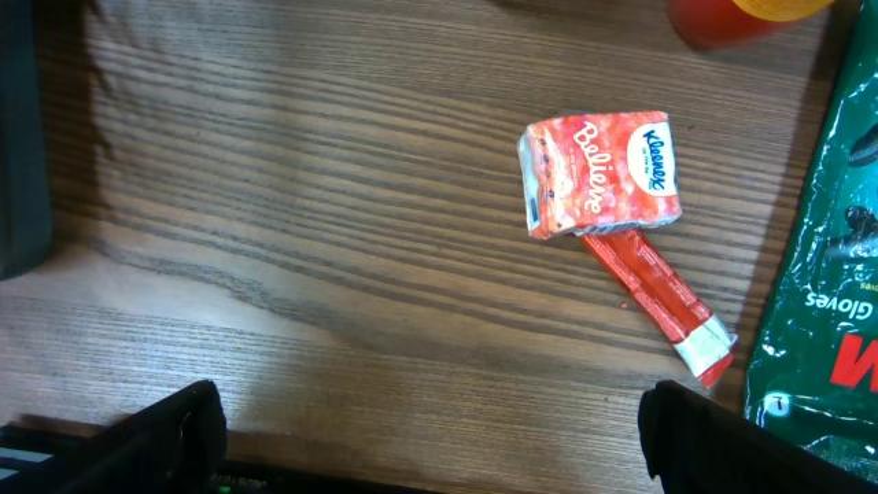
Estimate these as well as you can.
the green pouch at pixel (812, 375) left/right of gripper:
Right
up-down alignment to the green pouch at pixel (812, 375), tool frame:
Down 4 in
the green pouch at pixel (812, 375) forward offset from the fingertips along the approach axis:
5 in
